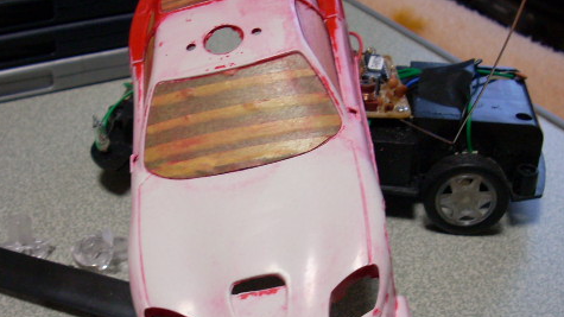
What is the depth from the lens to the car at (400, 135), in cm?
29.0
